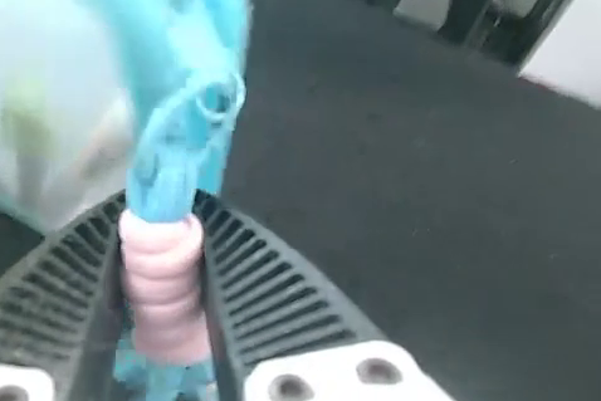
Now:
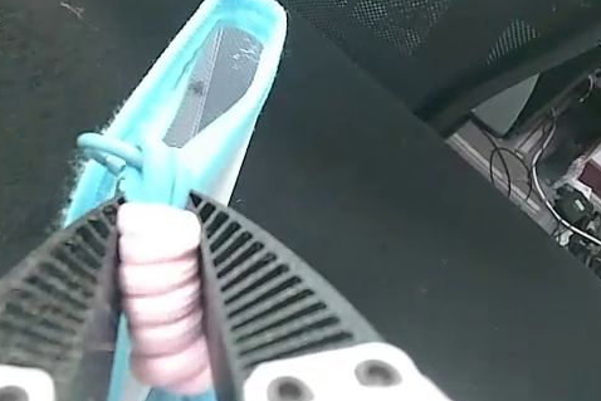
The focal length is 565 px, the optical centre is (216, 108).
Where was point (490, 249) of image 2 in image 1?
[482, 97]
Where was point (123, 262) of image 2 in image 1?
moved
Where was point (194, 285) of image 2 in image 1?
moved
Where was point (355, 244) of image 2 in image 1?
[334, 125]
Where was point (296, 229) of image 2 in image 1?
[262, 126]
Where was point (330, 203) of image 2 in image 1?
[293, 93]
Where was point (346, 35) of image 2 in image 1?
out of view
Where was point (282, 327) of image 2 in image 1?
on the gripper
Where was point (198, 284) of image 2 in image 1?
moved
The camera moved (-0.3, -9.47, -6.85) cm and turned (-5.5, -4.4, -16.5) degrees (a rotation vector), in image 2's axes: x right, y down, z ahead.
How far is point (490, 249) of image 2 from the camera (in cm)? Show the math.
Match in image 1: (482, 97)
Lens distortion: small
Corrected for the turn = (482, 97) rotated by (5.5, 4.4, 16.5) degrees = (536, 127)
Shift in y = 127 - 249 = -122 px
Pixels from centre = 127 - 108 = 19 px
Depth = (focal length · move down - pixels from centre · move ahead) / shift = (565 · (-9.47) - 19 · (-6.85)) / (-122) = (-5350.55 - (-130.15)) / (-122) = -5220.4 / (-122) = 42.8 cm
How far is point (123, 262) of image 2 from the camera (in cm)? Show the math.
Match in image 1: it moved, so can't triangulate
Estimated depth ≈ 11.4 cm
